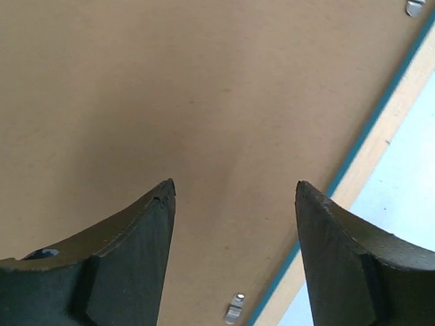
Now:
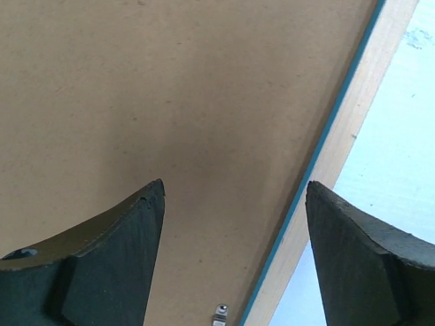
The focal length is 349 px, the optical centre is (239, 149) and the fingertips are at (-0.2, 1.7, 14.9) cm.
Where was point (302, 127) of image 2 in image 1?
[341, 129]
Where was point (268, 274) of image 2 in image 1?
[292, 264]
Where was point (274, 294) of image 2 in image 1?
[293, 285]
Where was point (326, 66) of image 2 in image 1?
[371, 78]
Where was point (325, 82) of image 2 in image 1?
[368, 92]
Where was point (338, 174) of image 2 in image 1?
[369, 175]
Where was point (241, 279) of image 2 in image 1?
[262, 269]
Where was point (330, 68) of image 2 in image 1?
[374, 80]
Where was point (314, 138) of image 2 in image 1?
[350, 141]
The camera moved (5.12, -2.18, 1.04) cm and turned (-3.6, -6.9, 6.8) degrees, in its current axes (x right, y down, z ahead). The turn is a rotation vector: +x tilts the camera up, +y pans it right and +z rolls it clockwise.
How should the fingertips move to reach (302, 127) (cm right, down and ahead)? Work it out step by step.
In image 1: (341, 129)
Lens distortion: small
Without the rotation = (341, 129) rotated by (3.6, 6.9, -6.8) degrees = (385, 90)
Shift in x = 385 − 302 = 83 px
Pixels from centre = 385 − 239 = 146 px
Depth = (focal length × move right − pixels from centre × move ahead) / shift = (349 × 5.12 − 146 × 1.04) / 83 = (1786.88 − 151.84) / 83 = 1635.04 / 83 = 19.7 cm
Right of the camera = (x − centre x) × depth / focal length = (302 − 239) × 19.7 / 349 = 3.6 cm
Down from the camera = (y − centre y) × depth / focal length = (127 − 149) × 19.7 / 349 = -1.2 cm
Offset = (right, down, depth) − fingertips = (3.6, -1.2, 19.7) − (-0.2, 1.7, 14.9) = (3.8, -2.9, 4.8) cm
Between the fingers? no
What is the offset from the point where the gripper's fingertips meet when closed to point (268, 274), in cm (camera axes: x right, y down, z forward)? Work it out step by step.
In image 1: (292, 264)
Lens distortion: small
Without the rotation = (292, 264) rotated by (3.6, 6.9, -6.8) degrees = (347, 233)
Shift in x = 347 − 268 = 79 px
Pixels from centre = 347 − 239 = 108 px
Depth = (focal length × move right − pixels from centre × move ahead) / shift = (349 × 5.12 − 108 × 1.04) / 79 = (1786.88 − 112.32) / 79 = 1674.56 / 79 = 21.2 cm
Right of the camera = (x − centre x) × depth / focal length = (268 − 239) × 21.2 / 349 = 1.8 cm
Down from the camera = (y − centre y) × depth / focal length = (274 − 149) × 21.2 / 349 = 7.6 cm
Offset = (right, down, depth) − fingertips = (1.8, 7.6, 21.2) − (-0.2, 1.7, 14.9) = (2.0, 5.9, 6.3) cm
Between the fingers? no
